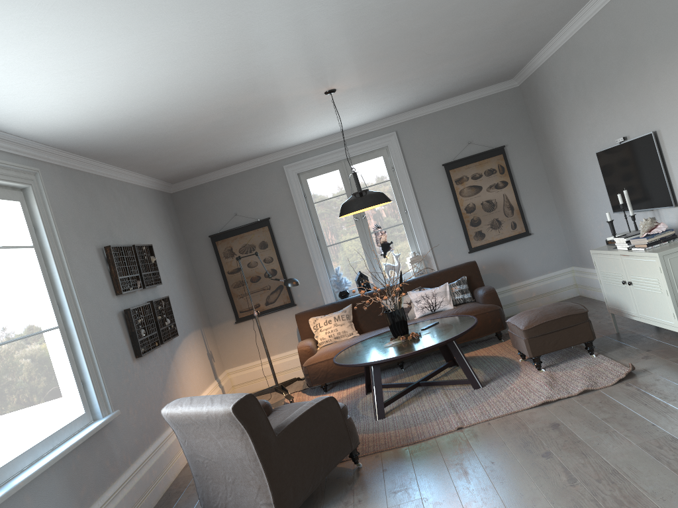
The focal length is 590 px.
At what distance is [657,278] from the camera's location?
4094 mm

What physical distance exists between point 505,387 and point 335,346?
79.9 inches

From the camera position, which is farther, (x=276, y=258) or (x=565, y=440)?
(x=276, y=258)

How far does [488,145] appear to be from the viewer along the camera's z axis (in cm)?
716

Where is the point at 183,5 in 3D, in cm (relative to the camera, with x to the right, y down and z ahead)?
(-74, -116, 278)

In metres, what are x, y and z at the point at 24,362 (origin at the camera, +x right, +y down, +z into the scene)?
(-11.49, 4.09, 21.43)

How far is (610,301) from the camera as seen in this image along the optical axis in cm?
501

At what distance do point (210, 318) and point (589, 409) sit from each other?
4808 mm

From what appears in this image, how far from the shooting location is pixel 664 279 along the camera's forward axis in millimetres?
3997

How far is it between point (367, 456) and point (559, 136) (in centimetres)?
418

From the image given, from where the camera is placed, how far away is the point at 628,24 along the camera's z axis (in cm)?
445

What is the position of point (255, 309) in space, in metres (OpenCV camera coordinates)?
(-1.02, 0.74, 7.24)

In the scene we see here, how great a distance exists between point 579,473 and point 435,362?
299 centimetres

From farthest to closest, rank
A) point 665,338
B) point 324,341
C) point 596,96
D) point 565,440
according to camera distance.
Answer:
point 324,341 > point 596,96 > point 665,338 > point 565,440

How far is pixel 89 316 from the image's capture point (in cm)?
427

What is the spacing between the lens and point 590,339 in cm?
457

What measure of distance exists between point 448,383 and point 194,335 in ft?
9.88

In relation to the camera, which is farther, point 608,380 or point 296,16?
point 608,380

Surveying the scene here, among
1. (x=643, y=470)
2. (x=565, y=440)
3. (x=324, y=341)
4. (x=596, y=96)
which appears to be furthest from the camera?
(x=324, y=341)

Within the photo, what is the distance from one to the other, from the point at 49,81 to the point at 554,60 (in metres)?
4.76

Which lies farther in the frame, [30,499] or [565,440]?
[565,440]

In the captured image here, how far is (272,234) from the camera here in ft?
23.7

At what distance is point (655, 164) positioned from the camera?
460 cm
